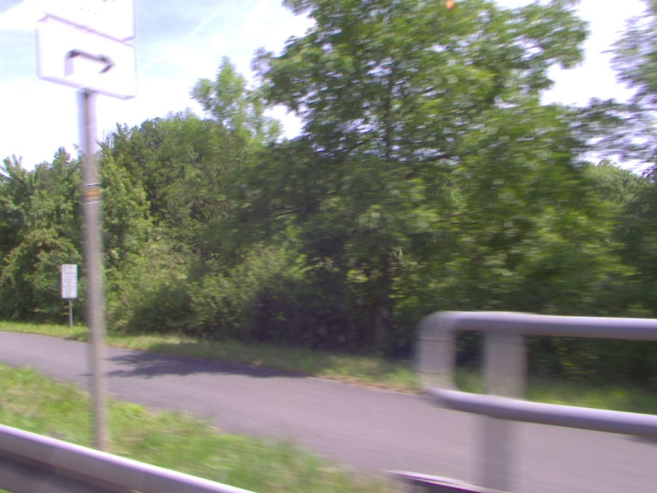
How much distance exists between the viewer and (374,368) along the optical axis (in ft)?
22.9

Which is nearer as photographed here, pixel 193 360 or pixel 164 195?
pixel 193 360

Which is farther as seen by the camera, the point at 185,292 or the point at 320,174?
the point at 185,292

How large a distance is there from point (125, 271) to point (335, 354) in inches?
422

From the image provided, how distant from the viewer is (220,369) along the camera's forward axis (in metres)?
7.98

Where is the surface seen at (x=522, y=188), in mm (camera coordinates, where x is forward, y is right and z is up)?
(6981, 2416, 686)

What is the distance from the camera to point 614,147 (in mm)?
7437

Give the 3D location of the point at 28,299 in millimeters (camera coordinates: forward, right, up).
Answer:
(19923, -11314, -1936)

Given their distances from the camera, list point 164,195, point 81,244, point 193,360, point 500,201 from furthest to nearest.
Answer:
1. point 164,195
2. point 81,244
3. point 193,360
4. point 500,201

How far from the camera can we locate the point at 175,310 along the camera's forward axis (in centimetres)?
1318

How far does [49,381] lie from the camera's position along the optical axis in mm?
6797

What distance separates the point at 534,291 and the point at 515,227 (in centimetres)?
122

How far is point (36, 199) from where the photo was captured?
21391 millimetres

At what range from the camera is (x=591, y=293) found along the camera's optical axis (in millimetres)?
6624

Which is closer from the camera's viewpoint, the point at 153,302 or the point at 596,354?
the point at 596,354

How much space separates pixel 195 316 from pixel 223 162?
11.3ft

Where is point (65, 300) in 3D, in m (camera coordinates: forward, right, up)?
(17.34, -8.63, -1.70)

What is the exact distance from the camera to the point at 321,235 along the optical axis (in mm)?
8705

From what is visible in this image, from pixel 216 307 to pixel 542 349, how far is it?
684cm

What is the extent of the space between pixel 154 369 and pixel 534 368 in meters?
5.38

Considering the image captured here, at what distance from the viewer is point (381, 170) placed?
24.0 feet

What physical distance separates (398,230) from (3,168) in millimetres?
19818

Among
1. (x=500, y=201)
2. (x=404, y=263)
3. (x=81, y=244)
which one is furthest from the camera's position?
(x=81, y=244)
